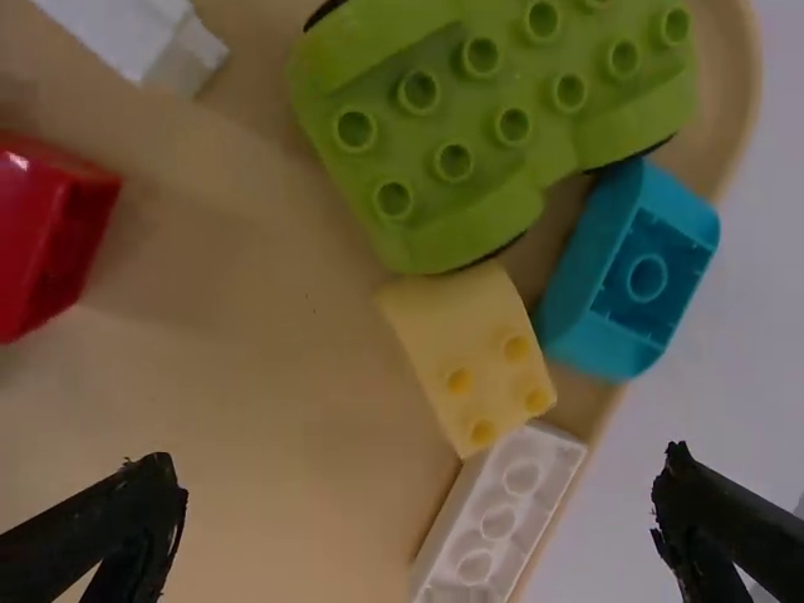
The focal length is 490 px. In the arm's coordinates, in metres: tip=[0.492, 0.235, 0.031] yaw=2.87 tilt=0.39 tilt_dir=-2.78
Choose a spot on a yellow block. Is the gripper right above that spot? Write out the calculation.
Yellow block: pixel (467, 351)
Spot straight below the gripper: (362, 392)
Offset right in the image ≈ 0.022 m
Offset up in the image ≈ 0.017 m
Image right, in the arm's axes = (cos(yaw), sin(yaw)) = (cos(2.87), sin(2.87)) = (-0.963, 0.268)
Image up, in the arm's axes = (-sin(yaw), cos(yaw)) = (-0.268, -0.963)
Move = offset right × image right + offset up × image up = 0.022 × (-0.963, 0.268) + 0.017 × (-0.268, -0.963) = (-0.026, -0.010) m
Target = tip + move = (0.492, 0.235) + (-0.026, -0.010) = (0.466, 0.225) m
Length of the move = √((-0.026)² + (-0.010)²) = 0.028 m
Lined up (within 0.02 m)? 0.028 ≥ 0.02, so no
